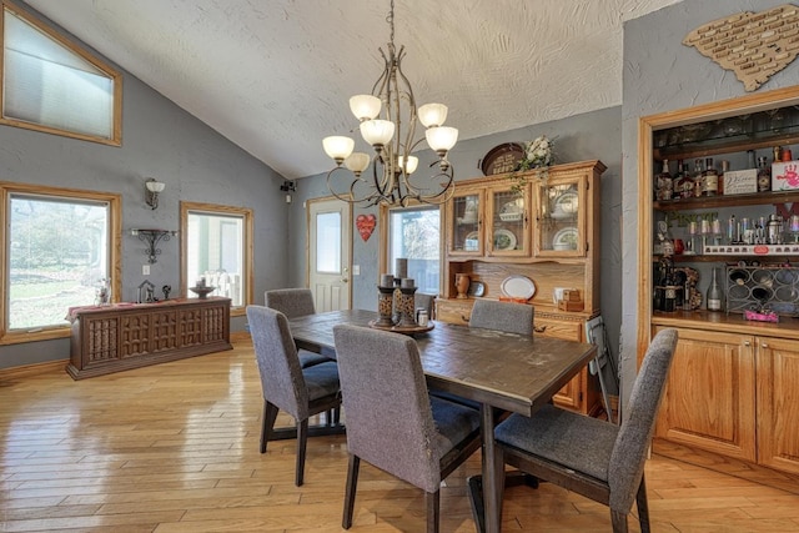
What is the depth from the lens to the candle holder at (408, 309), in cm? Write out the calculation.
Edge pixels: (407, 287), (406, 328)
True span across the view ≈ 24.7 cm
Span in the image = √((407 − 406)² + (328 − 287)²) = 41 px
Focal length ≈ 380 px
Distance = focal length × true span / span in the image = 380 × 24.7 / 41 = 228.9 cm
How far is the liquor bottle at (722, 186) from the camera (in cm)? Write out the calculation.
Edge pixels: (724, 159), (723, 194)
True span across the view ≈ 22.7 cm
Span in the image = √((724 − 723)² + (194 − 159)²) = 35 px
Distance = focal length × true span / span in the image = 380 × 22.7 / 35 = 246.5 cm
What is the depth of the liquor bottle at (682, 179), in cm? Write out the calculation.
Edge pixels: (682, 160), (682, 198)
True span across the view ≈ 26.3 cm
Span in the image = 198 − 160 = 38 px
Distance = focal length × true span / span in the image = 380 × 26.3 / 38 = 263.0 cm
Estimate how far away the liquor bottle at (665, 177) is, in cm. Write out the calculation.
Edge pixels: (664, 159), (664, 200)
True span across the view ≈ 28.3 cm
Span in the image = 200 − 159 = 41 px
Distance = focal length × true span / span in the image = 380 × 28.3 / 41 = 262.3 cm
